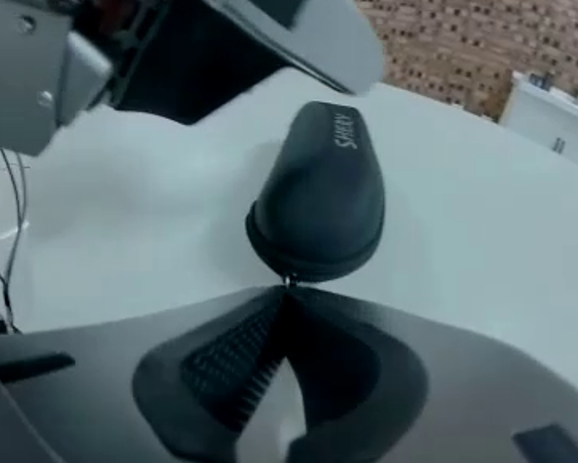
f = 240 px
Prompt: If I'm looking through this camera, how far away is the spot at (457, 50)?
Response: 131 cm

Prompt: If I'm looking through this camera, how far away is the spot at (421, 16)?
Response: 130 cm

Prompt: If I'm looking through this camera, how far away is the spot at (442, 71)?
Response: 148 cm

Prompt: If I'm looking through this camera, how far away is the spot at (420, 64)?
Response: 156 cm

Prompt: If I'm looking through this camera, how far away is the spot at (468, 2)?
Response: 102 cm

Prompt: If I'm looking through this camera, how far away is the spot at (305, 12)?
Response: 8 cm

